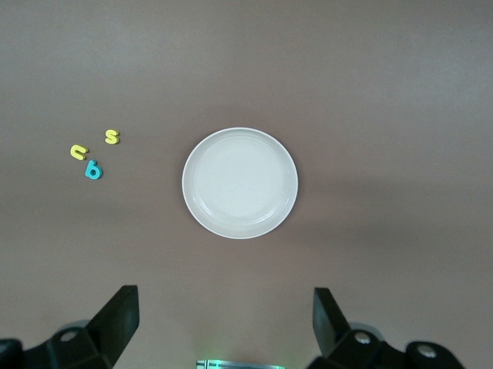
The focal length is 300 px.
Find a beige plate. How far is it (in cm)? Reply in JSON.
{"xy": [239, 182], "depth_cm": 53.2}
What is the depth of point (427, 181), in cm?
52.9
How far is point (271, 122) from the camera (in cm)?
50.7
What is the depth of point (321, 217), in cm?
55.0
